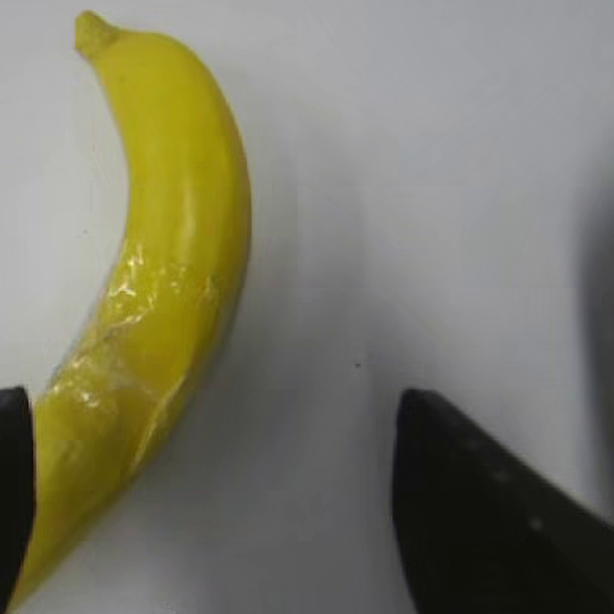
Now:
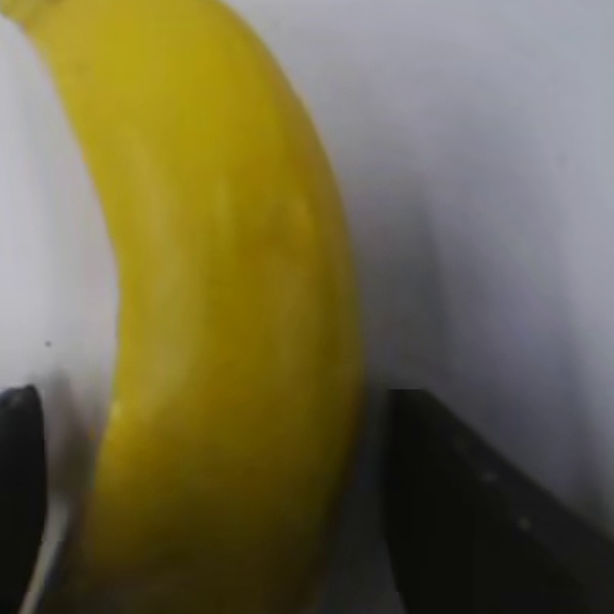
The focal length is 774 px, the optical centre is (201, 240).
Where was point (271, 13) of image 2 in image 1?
[245, 55]
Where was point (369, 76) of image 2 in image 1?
[296, 94]
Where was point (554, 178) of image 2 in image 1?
[390, 155]
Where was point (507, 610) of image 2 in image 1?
on the gripper
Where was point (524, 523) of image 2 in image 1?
on the gripper
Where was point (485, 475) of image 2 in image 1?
on the gripper
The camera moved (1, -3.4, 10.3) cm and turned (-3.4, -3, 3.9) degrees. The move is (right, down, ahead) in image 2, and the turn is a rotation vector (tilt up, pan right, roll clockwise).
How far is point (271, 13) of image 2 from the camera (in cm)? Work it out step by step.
Match in image 1: (245, 55)
Lens distortion: small
Corrected for the turn = (245, 55) rotated by (3.4, 3, -3.9) degrees = (272, 1)
Shift in y = 1 - 13 = -12 px
Pixels from centre = 1 - 240 = -239 px
Depth = (focal length * move down - pixels from centre * move ahead) / shift = (774 * (-3.4) - (-239) * 10.3) / (-12) = (-2631.6 - (-2461.7)) / (-12) = -169.9 / (-12) = 14.2 cm
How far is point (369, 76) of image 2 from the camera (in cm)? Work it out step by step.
Match in image 1: (296, 94)
Lens distortion: small
Corrected for the turn = (296, 94) rotated by (3.4, 3, -3.9) degrees = (327, 37)
Shift in x = 327 - 369 = -42 px
Pixels from centre = 327 - 201 = 126 px
Depth = (focal length * move right - pixels from centre * move ahead) / shift = (774 * 1 - 126 * 10.3) / (-42) = (774 - 1297.8) / (-42) = -523.8 / (-42) = 12.5 cm
